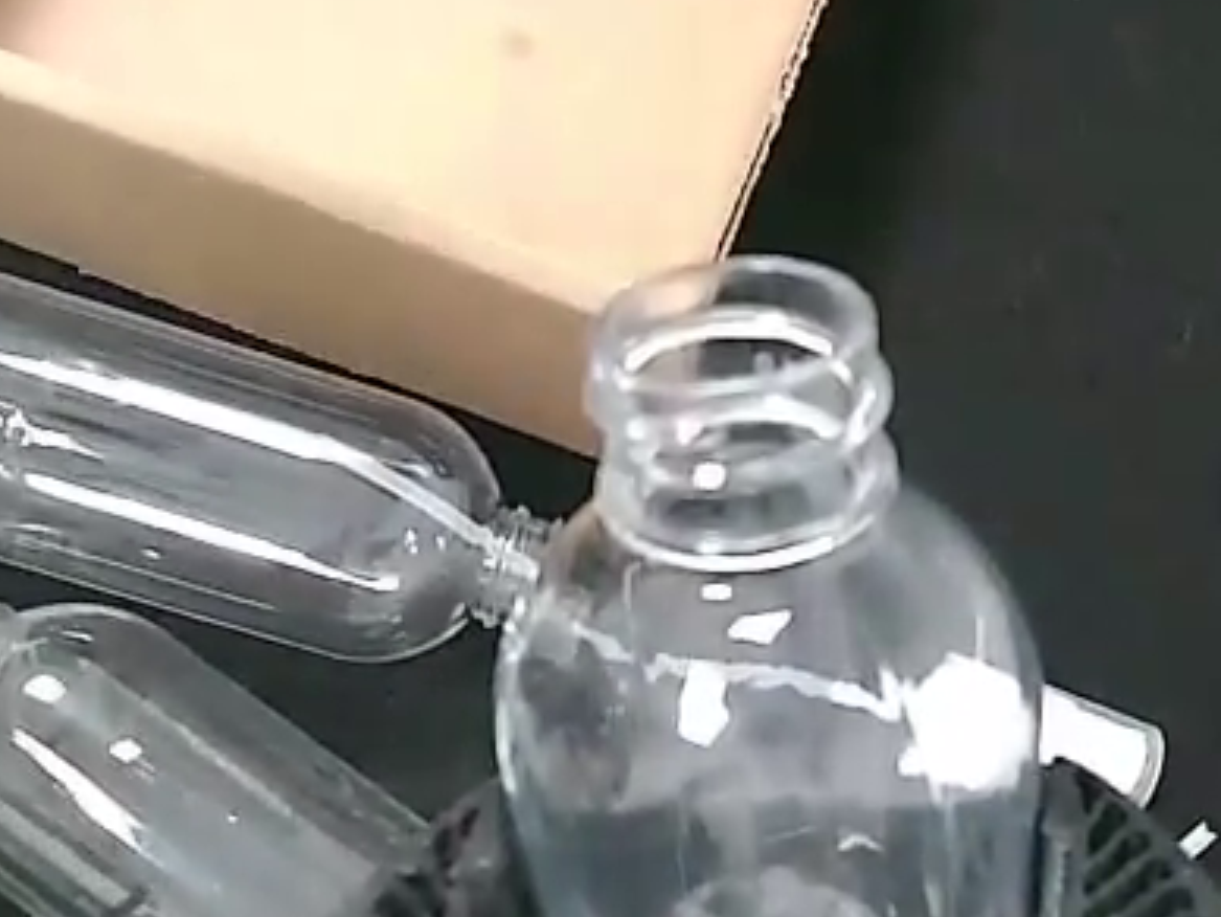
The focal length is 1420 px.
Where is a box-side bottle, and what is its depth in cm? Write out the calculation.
Pixel: (149, 453)
Opposite edges: (122, 598), (199, 333)
Apparent span = sqrt((199 - 122)**2 + (598 - 333)**2) = 276 px
Actual span ~ 4.4 cm
Depth = focal length * actual span / apparent span = 1420 * 4.4 / 276 = 22.6 cm
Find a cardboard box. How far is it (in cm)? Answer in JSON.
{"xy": [368, 89], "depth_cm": 27.7}
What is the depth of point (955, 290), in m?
0.284
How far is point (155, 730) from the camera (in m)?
0.208
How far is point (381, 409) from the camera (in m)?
0.229
